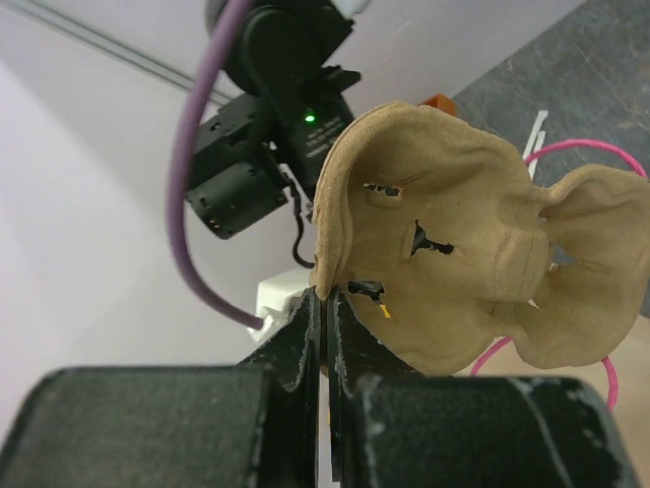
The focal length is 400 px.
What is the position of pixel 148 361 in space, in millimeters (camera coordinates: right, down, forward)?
(-300, 190, 650)

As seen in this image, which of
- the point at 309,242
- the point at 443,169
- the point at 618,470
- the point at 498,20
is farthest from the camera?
the point at 309,242

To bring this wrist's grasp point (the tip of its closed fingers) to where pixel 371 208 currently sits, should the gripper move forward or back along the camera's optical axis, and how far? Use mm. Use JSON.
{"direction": "forward", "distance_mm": 27}

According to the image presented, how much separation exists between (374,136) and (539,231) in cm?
10.8

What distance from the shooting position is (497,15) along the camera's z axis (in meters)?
0.686

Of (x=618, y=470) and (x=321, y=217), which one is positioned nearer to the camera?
(x=618, y=470)

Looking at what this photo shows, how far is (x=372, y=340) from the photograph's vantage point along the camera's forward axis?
0.306 ft

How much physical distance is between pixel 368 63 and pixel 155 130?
1.457 feet

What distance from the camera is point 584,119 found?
57.0 cm

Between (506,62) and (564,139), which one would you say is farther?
(506,62)

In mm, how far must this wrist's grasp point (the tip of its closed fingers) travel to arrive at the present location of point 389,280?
51

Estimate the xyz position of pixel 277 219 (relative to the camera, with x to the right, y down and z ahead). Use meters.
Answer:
(-0.118, -0.059, 0.888)

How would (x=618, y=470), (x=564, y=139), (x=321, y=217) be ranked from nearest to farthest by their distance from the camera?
(x=618, y=470) → (x=321, y=217) → (x=564, y=139)

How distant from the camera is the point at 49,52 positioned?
2.345ft

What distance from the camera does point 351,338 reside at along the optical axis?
0.310 ft

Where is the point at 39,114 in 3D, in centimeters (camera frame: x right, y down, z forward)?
(-49.9, -22.4, 67.2)

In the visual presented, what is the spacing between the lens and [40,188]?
63.8cm

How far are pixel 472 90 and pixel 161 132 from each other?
2.026 ft

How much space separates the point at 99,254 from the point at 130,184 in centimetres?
14.4

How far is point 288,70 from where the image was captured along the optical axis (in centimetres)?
20.4

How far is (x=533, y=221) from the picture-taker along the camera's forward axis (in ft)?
0.616

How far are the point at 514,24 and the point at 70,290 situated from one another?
86.6 cm

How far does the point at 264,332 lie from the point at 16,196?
1.974 feet

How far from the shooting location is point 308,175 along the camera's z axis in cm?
26.0

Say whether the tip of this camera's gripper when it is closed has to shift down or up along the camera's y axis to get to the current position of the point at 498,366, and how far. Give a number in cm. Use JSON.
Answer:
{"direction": "down", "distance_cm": 15.2}

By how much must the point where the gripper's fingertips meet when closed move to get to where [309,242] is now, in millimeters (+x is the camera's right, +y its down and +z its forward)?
(-48, -26, 767)

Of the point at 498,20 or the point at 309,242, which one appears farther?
the point at 309,242
